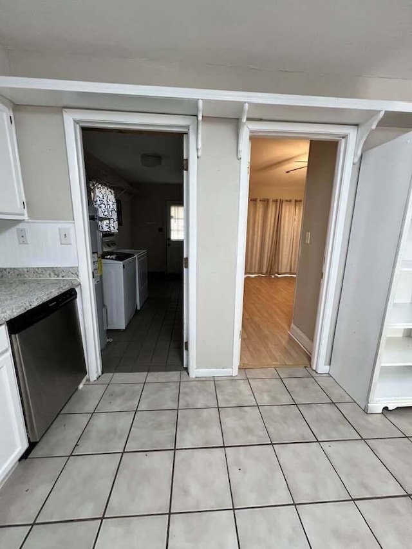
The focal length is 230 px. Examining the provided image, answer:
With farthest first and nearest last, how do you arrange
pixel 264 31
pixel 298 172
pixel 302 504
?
pixel 298 172 → pixel 264 31 → pixel 302 504

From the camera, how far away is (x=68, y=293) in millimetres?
1676

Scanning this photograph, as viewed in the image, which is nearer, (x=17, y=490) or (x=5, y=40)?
(x=17, y=490)

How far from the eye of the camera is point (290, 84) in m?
1.68

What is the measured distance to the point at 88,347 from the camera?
1941 millimetres

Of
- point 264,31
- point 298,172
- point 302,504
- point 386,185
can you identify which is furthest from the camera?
point 298,172

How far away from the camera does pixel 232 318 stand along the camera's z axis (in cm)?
201

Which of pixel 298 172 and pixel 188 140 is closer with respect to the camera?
pixel 188 140

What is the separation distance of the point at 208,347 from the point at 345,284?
1.27m

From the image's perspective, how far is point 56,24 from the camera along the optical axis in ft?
4.26

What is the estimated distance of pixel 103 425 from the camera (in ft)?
5.06

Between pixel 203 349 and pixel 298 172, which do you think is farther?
pixel 298 172

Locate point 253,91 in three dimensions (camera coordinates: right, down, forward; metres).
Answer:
(0.34, -1.31, 1.68)

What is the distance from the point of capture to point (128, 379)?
2.00 metres

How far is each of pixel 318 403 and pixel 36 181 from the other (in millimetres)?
2643

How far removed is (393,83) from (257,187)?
4.01 meters

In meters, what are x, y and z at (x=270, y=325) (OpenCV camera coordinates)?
(0.87, 0.69, 3.14)

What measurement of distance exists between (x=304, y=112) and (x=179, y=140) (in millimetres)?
1895

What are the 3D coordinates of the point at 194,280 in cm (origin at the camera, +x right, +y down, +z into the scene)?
(-9, 5, 191)

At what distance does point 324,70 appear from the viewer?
1.63 meters

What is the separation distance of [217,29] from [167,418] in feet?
7.90

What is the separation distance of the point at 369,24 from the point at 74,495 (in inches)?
112

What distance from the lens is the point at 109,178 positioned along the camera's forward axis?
419cm
